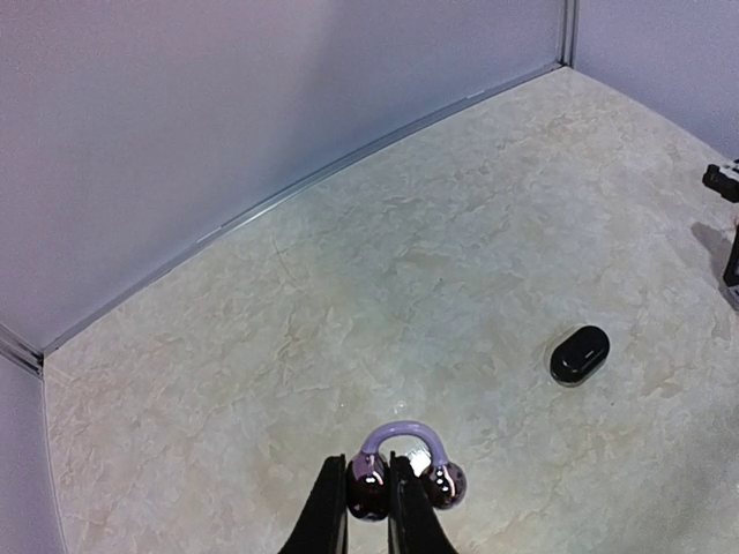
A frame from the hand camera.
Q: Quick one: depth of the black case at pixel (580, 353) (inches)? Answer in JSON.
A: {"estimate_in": 12.5}
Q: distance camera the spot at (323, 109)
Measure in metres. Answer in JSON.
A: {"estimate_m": 0.527}
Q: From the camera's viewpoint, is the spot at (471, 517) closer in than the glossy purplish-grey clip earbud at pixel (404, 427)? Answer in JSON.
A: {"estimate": false}
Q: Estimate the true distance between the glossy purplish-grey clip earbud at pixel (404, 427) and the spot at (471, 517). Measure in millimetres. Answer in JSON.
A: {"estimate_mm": 254}
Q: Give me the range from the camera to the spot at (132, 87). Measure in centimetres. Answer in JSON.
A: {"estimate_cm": 36.7}
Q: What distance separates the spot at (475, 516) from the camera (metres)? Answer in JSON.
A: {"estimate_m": 0.276}
